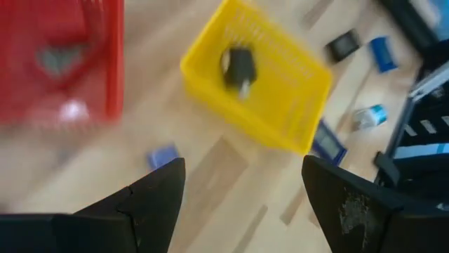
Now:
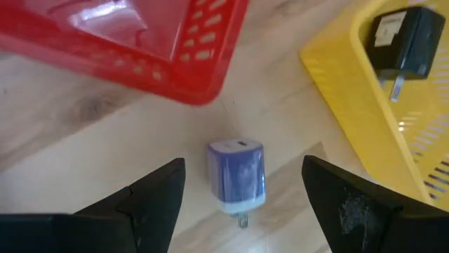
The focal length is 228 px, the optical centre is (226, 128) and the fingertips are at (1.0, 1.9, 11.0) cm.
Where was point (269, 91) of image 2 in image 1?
[174, 113]
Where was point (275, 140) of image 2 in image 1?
[190, 141]
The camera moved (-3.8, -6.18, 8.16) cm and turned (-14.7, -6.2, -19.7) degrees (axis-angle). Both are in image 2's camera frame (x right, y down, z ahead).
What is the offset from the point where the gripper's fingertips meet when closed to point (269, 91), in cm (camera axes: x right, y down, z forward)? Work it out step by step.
In image 1: (174, 113)
Lens distortion: small
Corrected for the turn = (174, 113) rotated by (14.7, 6.2, 19.7) degrees = (215, 40)
Parallax in x = 215 − 269 = -54 px
Pixels from centre = 215 − 226 = -11 px
Depth = (focal length × move right − pixels from centre × move ahead) / parallax = (228 × (-3.8) − (-11) × 8.16) / (-54) = (-866.4 − (-89.76)) / (-54) = -776.64 / (-54) = 14.4 cm
Right of the camera = (x − centre x) × depth / focal length = (269 − 226) × 14.4 / 228 = 2.7 cm
Down from the camera = (y − centre y) × depth / focal length = (91 − 128) × 14.4 / 228 = -2.3 cm
From the fingertips = (right, down, depth) − fingertips = (2.7, -2.3, 14.4) − (1.0, 1.9, 11.0) = (1.7, -4.2, 3.4) cm
Would the fingertips close on that exact spot? no
